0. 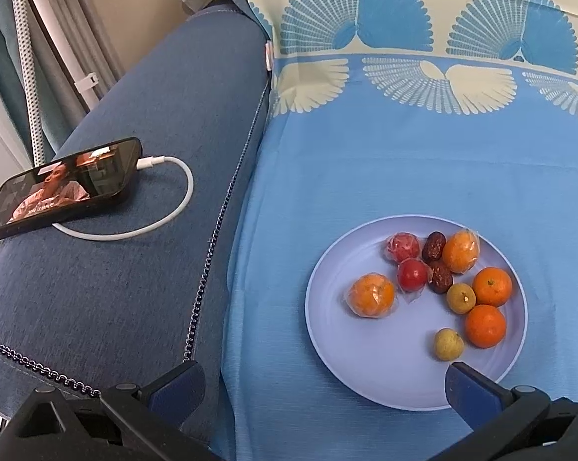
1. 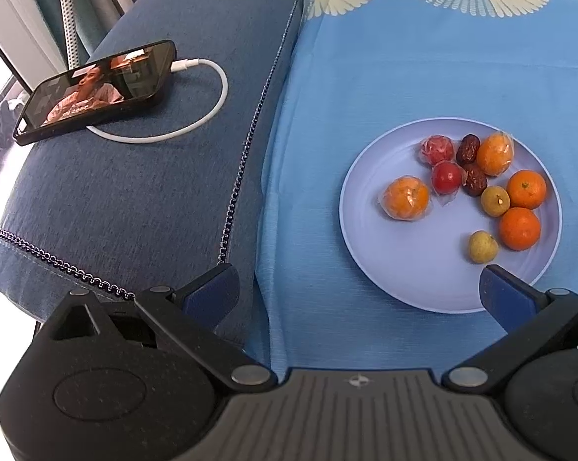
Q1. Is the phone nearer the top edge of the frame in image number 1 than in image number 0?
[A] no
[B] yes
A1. B

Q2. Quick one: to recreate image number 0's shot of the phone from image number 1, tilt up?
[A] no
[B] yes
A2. B

